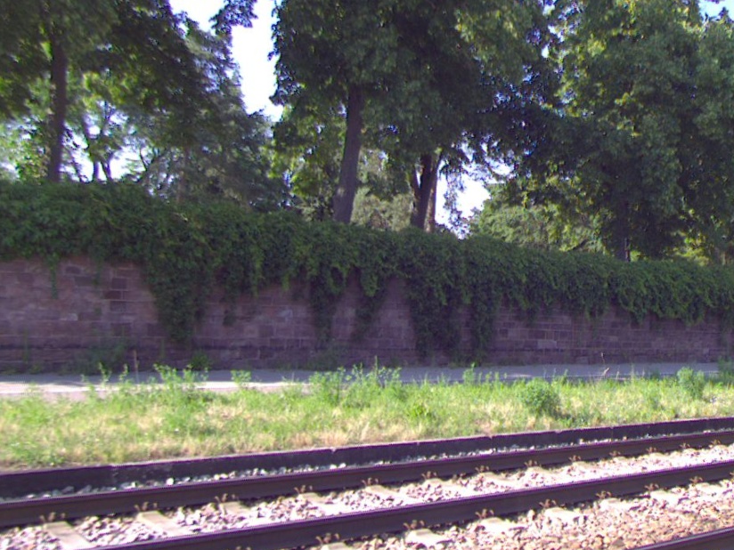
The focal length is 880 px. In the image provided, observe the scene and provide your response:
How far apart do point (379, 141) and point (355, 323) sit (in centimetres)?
465

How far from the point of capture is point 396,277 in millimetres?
18495

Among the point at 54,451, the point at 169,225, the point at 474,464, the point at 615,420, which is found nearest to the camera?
the point at 54,451

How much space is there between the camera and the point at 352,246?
17548 millimetres

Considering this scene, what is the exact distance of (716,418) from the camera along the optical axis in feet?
38.4

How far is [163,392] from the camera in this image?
1024 cm

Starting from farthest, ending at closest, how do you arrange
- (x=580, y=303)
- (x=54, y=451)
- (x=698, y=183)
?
(x=698, y=183) → (x=580, y=303) → (x=54, y=451)

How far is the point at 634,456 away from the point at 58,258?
957cm

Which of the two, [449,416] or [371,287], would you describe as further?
[371,287]

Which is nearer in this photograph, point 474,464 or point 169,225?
point 474,464

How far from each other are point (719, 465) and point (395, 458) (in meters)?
3.10

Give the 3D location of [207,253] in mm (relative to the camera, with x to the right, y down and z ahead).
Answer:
(-2701, -345, 15677)

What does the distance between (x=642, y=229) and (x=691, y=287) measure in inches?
261

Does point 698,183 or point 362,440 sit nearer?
point 362,440

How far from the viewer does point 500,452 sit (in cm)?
917

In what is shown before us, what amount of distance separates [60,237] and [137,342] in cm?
207

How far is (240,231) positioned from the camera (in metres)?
16.2

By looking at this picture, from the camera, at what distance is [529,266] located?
20.6 metres

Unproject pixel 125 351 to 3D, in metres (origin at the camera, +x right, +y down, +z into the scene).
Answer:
(-3.97, 1.23, 15.13)

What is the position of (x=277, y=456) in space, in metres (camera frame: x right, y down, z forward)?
(-0.78, 1.55, 7.90)

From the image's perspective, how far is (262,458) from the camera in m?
7.81

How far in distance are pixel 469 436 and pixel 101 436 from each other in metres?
3.62

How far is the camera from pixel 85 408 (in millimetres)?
8938
